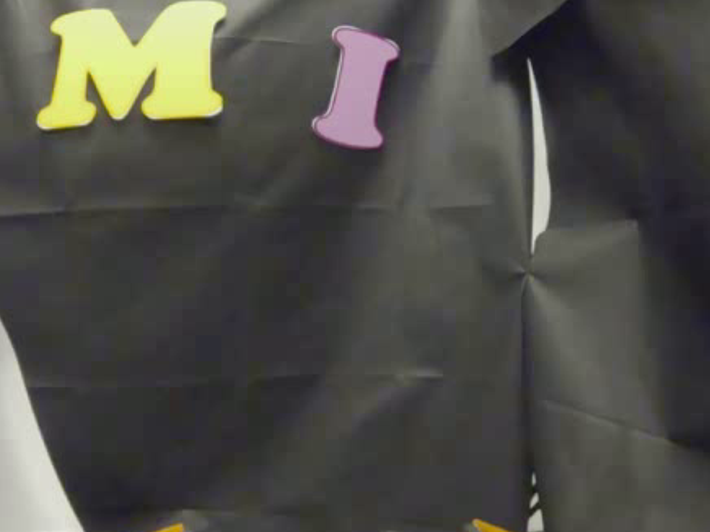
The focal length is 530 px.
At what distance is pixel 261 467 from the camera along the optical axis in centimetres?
104.8

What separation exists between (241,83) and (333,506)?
3.492 feet

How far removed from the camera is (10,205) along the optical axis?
35.41 inches

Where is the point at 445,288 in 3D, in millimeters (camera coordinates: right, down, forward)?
(182, 50, 1048)

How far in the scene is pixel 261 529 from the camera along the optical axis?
1.04 m

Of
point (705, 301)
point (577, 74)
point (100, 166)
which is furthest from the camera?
point (100, 166)

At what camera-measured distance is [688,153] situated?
564mm

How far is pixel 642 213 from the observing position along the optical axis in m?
0.68

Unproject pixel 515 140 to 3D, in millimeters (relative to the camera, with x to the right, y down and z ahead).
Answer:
(319, -295, 994)

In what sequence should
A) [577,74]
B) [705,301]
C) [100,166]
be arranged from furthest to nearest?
1. [100,166]
2. [577,74]
3. [705,301]

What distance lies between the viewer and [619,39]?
0.66 metres

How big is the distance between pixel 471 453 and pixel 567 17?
3.287 feet

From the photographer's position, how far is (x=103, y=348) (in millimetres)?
970

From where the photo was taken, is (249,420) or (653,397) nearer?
(653,397)

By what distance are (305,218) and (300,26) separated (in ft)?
1.61

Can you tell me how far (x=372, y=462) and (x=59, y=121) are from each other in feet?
3.49

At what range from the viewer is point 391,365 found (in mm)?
1072

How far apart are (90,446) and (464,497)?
82.6 cm

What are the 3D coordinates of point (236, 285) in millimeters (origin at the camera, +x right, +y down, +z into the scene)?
(-233, 42, 1024)

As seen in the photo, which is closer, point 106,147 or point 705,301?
point 705,301

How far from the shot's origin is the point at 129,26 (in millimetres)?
928

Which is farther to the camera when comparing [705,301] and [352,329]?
[352,329]

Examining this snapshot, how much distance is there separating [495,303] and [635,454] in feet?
1.49
